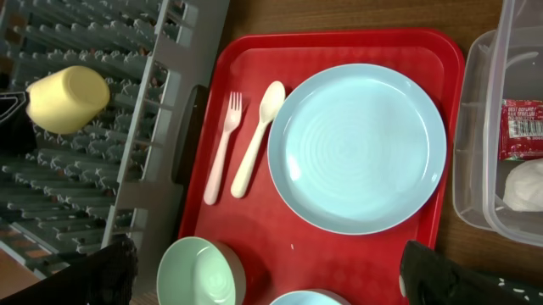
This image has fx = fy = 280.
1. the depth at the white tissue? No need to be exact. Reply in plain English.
0.22 m from the camera.
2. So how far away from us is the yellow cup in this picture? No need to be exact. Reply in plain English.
It's 0.34 m away.
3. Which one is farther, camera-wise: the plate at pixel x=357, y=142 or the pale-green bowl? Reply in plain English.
The pale-green bowl, I'd say.
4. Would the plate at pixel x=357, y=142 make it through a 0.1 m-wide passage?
No
